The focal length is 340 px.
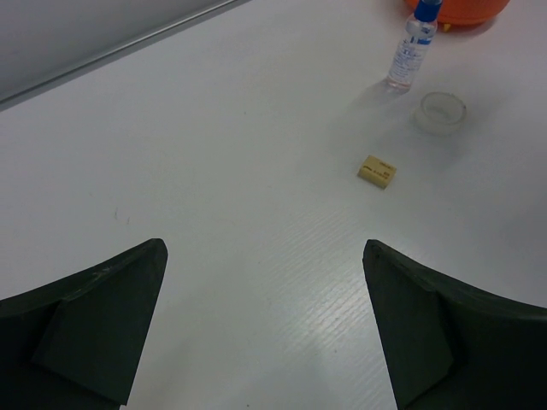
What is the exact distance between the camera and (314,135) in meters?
0.37

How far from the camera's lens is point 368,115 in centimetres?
38.6

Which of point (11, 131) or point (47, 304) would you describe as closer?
point (47, 304)

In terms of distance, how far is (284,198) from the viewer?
335 mm

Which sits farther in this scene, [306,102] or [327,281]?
[306,102]

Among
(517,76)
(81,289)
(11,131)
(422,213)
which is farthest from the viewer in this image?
(517,76)

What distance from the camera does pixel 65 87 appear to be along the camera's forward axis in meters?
0.41

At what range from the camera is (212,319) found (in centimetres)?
28.1

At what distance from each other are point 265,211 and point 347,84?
0.658 feet

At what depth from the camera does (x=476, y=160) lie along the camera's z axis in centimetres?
35.5

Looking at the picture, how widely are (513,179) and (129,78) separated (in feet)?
1.51

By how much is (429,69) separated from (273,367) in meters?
0.40

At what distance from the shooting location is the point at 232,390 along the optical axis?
0.26 m

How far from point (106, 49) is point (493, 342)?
22.04 inches

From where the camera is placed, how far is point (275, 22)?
18.50 inches

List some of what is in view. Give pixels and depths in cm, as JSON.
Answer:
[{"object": "tan eraser", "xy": [377, 171], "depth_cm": 33.6}]

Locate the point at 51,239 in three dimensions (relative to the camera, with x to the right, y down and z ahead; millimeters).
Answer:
(-215, 29, 317)

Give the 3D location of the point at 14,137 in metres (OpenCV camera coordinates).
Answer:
(-0.298, -0.082, 0.377)
